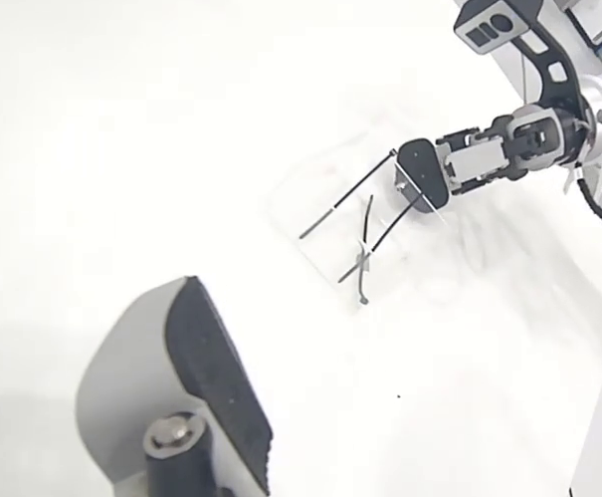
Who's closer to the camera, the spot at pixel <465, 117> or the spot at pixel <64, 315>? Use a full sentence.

The nearer to the camera, of the spot at pixel <465, 117> and the spot at pixel <64, 315>, is the spot at pixel <64, 315>.

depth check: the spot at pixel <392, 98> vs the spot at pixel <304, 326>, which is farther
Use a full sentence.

Between the spot at pixel <392, 98> and the spot at pixel <304, 326>, the greater distance from the camera belongs to the spot at pixel <392, 98>.

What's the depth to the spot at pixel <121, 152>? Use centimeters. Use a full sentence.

Seen from the camera, the spot at pixel <121, 152> lies at a depth of 27.6 cm.

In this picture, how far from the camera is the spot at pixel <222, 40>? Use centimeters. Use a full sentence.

Along the camera's viewing axis, the spot at pixel <222, 40> is 37.8 cm out.

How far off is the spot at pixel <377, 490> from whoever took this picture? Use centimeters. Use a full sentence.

The scene depth at the spot at pixel <377, 490> is 23.8 cm.

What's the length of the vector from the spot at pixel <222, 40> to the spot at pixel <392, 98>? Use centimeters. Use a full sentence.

The estimated distance from the spot at pixel <392, 98> to the spot at pixel <222, 40> is 17.8 cm.

